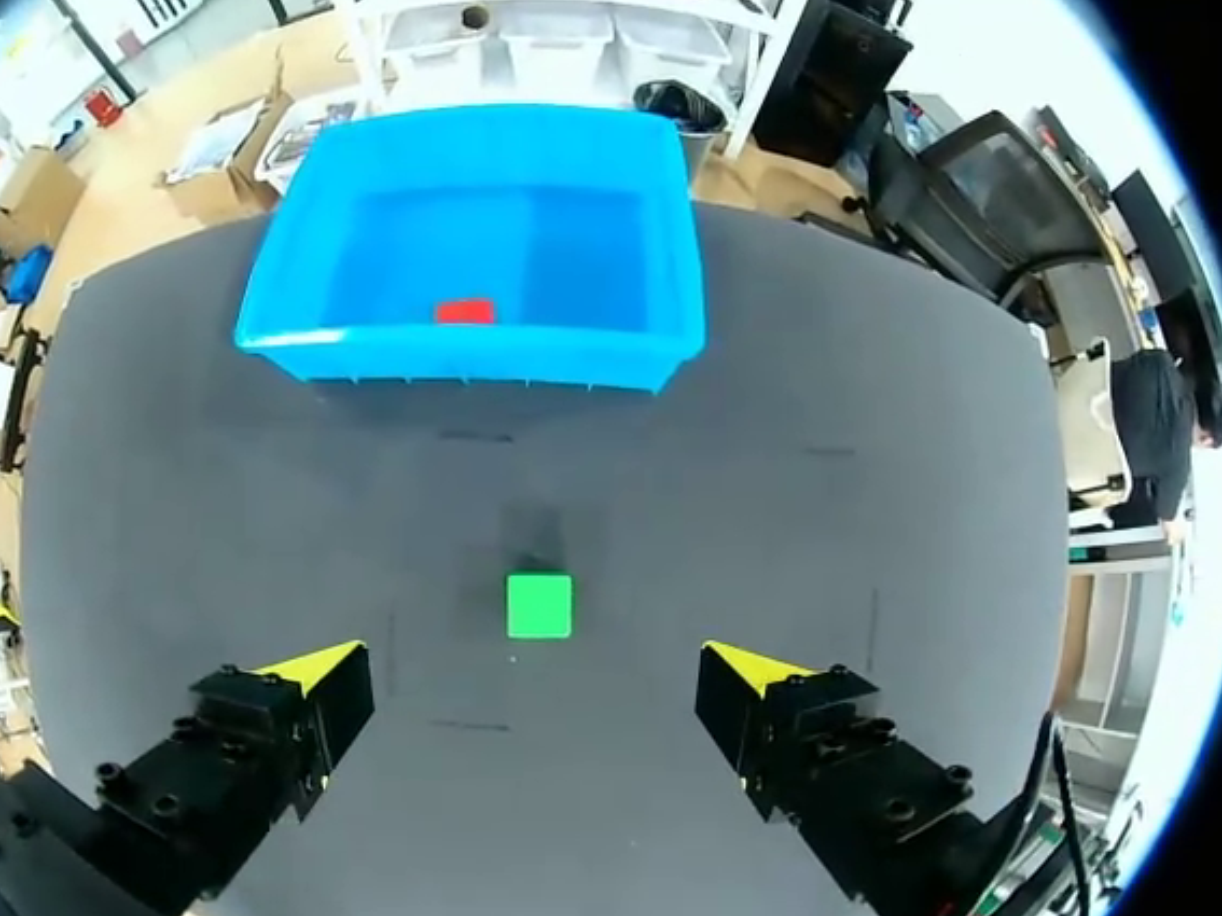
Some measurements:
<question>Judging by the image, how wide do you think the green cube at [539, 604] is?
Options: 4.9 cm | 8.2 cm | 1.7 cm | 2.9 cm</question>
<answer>2.9 cm</answer>
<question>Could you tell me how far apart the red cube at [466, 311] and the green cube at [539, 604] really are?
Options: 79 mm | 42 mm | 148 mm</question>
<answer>148 mm</answer>
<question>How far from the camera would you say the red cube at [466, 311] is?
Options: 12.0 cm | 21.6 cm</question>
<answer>21.6 cm</answer>
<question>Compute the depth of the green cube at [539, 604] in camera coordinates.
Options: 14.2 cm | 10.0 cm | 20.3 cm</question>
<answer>20.3 cm</answer>
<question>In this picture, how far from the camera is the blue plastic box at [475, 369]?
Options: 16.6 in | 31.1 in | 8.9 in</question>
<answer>8.9 in</answer>
